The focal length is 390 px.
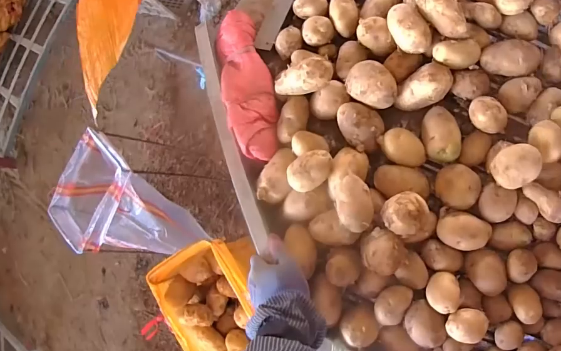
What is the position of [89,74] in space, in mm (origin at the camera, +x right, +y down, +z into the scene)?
(-649, -313, 1122)

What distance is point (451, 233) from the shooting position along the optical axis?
480 millimetres

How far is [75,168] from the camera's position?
996 mm

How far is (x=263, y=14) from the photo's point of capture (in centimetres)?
69.3

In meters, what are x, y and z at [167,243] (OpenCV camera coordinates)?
(-0.330, 0.182, 1.052)

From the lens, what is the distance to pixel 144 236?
1031 millimetres

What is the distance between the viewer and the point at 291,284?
51.2 cm

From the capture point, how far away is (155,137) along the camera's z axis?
5.363 ft

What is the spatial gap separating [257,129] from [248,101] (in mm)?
51

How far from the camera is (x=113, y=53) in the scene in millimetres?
998

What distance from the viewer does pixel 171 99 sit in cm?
164.9

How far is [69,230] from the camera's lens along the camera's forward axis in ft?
3.083

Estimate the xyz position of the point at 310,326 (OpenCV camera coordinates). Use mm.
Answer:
(30, 188, 459)

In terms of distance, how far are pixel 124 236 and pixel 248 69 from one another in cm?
65.0
